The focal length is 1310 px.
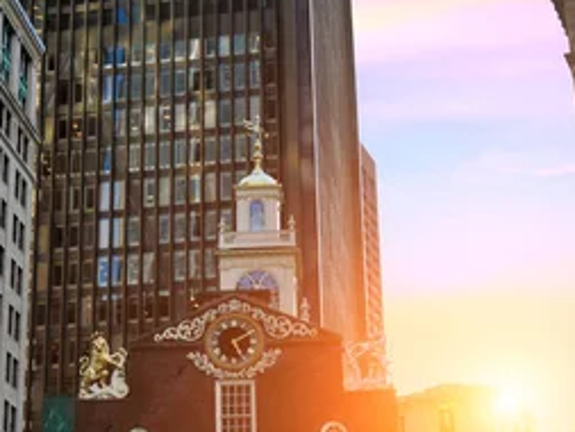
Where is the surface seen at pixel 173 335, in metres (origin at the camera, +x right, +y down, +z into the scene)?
(-5.38, 5.64, 62.16)

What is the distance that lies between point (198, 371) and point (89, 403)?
5.27 m

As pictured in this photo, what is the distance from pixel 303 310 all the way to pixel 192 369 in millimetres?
9111

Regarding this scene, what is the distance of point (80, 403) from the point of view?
61013 millimetres

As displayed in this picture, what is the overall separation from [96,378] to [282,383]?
356 inches

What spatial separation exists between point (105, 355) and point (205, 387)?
16.5 feet

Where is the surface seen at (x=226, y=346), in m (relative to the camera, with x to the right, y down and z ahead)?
(-2.88, 6.13, 61.72)

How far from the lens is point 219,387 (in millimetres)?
61054

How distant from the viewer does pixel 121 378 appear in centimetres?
6198

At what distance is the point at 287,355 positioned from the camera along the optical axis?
202 ft

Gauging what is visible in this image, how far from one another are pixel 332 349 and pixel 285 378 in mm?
2637

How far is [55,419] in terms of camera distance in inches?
2198

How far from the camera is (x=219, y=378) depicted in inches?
2407

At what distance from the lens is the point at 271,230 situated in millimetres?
73387

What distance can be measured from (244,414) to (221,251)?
13938 mm

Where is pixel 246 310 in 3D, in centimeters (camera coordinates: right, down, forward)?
(-194, 446, 6224)

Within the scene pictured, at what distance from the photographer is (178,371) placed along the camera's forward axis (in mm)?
61374

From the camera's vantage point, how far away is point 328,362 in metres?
61.4
